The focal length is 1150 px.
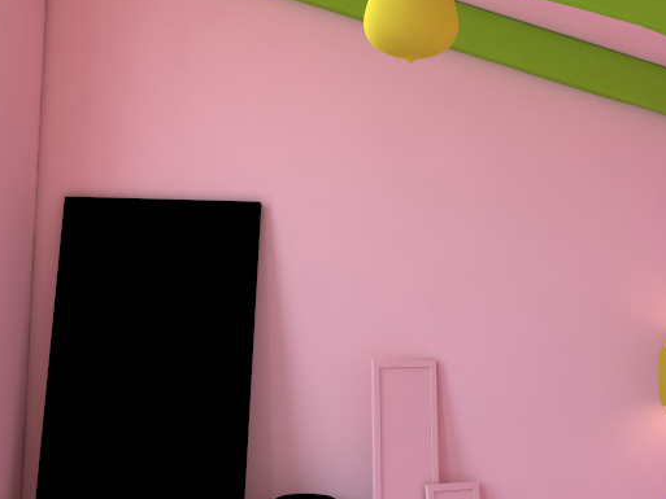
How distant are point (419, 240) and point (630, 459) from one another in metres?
1.88

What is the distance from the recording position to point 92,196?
279 inches

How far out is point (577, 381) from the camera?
7.01 metres

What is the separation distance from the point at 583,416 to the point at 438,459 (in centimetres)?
94

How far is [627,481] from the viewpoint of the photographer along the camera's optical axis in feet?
22.9

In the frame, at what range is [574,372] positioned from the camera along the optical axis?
7.01m

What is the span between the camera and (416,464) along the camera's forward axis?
22.5ft

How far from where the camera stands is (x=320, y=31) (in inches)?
279

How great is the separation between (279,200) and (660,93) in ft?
7.95

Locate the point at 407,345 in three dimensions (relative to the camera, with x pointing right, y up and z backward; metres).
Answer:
(0.45, -0.59, -7.04)

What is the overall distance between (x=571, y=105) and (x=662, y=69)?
1.97ft

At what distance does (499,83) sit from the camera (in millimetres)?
7054

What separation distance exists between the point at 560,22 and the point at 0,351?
3666 mm

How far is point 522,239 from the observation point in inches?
277

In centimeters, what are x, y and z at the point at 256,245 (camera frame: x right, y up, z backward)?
(-45, 2, -696)

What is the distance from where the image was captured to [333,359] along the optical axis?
705 cm

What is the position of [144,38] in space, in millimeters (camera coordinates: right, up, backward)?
(-1131, 1284, -7109)

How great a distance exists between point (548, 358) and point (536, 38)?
1.97 metres
